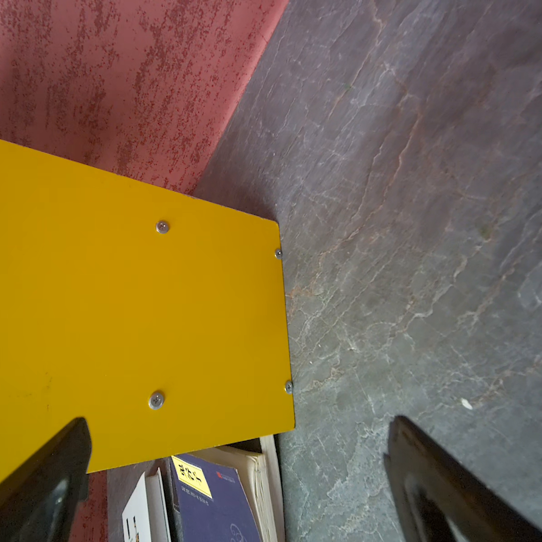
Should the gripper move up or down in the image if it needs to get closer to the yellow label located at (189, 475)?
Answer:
down
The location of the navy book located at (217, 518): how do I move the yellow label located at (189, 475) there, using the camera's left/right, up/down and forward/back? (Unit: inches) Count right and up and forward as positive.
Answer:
[1.3, -0.6, -1.5]
